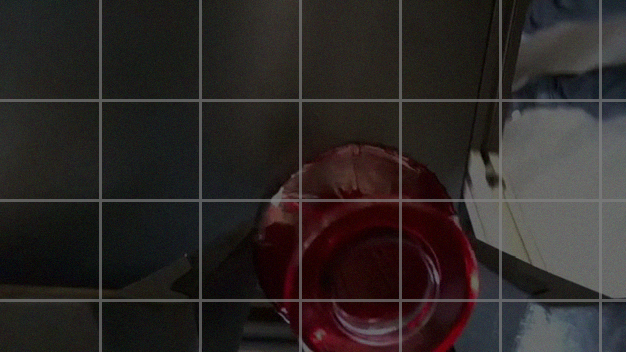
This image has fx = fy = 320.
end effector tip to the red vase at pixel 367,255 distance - 4 centimeters
